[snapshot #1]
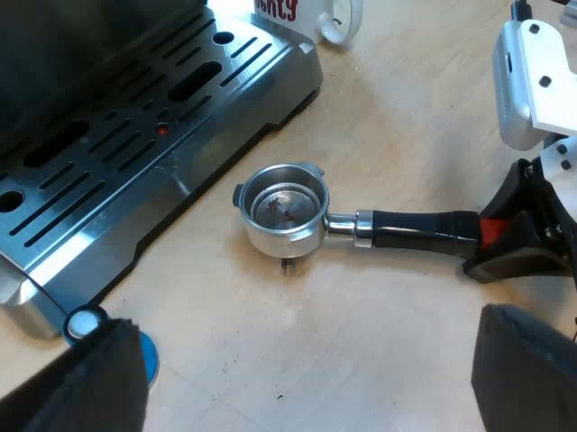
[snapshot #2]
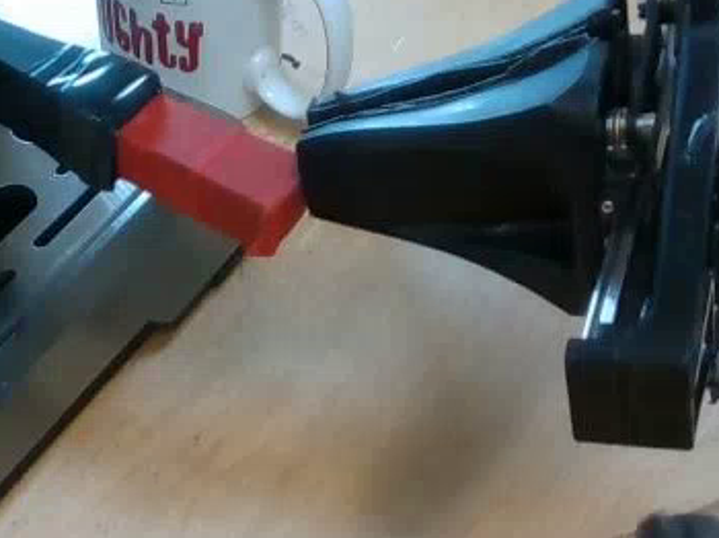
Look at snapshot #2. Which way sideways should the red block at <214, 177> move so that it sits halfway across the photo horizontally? Right
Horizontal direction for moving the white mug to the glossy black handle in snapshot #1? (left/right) Right
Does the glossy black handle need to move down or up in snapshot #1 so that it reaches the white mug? Up
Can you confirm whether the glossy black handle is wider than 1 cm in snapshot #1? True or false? True
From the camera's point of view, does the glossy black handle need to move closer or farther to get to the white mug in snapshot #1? Farther
